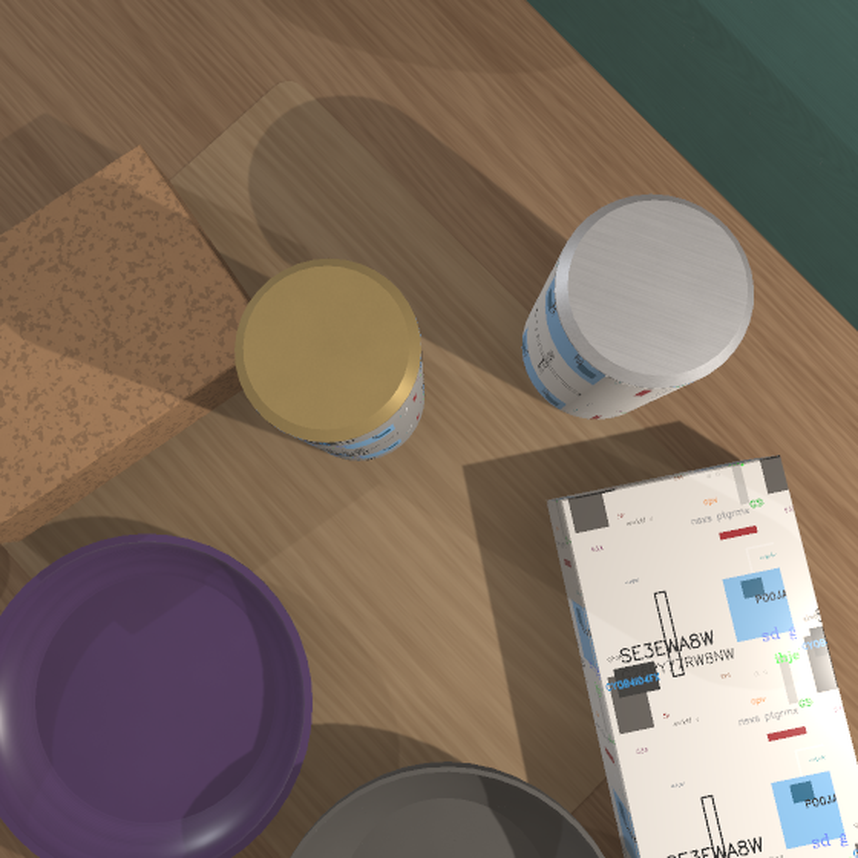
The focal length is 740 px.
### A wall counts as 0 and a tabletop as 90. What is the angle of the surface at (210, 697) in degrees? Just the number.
90

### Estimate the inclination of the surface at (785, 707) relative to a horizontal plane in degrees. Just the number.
0

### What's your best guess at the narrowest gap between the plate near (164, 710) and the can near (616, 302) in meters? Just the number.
0.161

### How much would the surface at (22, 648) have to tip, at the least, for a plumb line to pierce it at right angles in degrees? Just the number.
36

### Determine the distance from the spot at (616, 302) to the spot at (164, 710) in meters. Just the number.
0.283

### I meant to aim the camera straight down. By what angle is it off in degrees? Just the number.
6

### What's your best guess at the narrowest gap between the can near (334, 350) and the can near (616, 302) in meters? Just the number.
0.052

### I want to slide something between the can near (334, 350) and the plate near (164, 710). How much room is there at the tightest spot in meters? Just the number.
0.065

